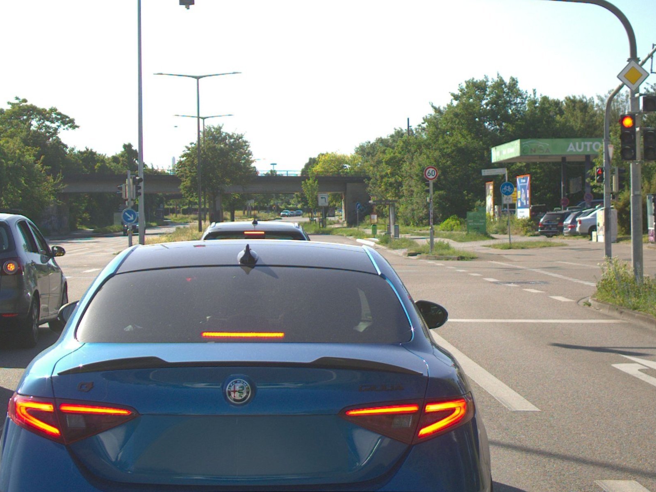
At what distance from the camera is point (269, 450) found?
184 inches

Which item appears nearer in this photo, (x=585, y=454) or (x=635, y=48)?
(x=585, y=454)

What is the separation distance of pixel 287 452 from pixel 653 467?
4.86 meters

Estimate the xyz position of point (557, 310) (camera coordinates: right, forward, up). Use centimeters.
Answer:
(385, 2363, -108)

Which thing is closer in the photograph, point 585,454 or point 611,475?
point 611,475

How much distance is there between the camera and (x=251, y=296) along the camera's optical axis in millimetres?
4981

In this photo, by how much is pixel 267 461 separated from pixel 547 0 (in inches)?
830

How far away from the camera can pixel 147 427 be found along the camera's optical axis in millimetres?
4557

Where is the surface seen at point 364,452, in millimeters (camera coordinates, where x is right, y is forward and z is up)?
(118, 4591, -671)

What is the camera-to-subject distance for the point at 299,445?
4622 millimetres

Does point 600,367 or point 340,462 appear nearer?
point 340,462

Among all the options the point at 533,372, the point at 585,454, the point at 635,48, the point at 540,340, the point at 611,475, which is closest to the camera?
the point at 611,475

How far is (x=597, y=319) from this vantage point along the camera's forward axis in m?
21.6

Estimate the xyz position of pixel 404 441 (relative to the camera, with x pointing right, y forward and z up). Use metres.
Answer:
(0.25, 4.57, -0.63)

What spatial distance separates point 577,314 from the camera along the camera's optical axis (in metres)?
22.5

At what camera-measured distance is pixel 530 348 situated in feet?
55.4

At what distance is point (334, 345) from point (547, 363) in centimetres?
1105

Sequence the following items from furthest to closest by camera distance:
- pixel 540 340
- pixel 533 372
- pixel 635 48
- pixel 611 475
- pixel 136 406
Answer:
pixel 635 48 > pixel 540 340 > pixel 533 372 > pixel 611 475 > pixel 136 406

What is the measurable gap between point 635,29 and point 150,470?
70.3ft

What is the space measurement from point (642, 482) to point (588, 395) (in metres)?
4.36

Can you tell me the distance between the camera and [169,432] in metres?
4.59

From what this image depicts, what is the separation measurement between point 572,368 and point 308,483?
1057cm

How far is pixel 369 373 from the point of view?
4.78 meters
